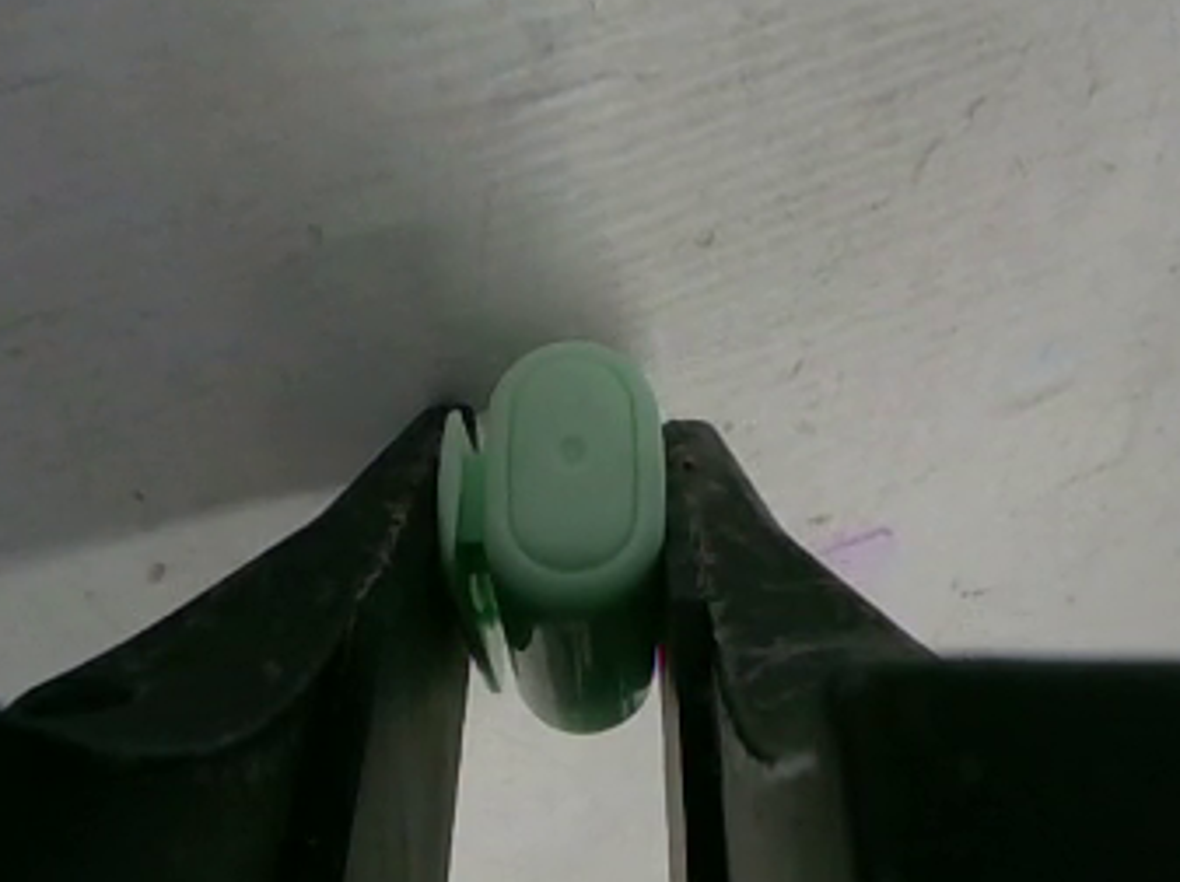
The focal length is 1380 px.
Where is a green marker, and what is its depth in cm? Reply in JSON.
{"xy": [554, 505], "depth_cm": 12.5}
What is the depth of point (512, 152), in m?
0.13
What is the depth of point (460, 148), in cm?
12.5
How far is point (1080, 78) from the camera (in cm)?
15.5
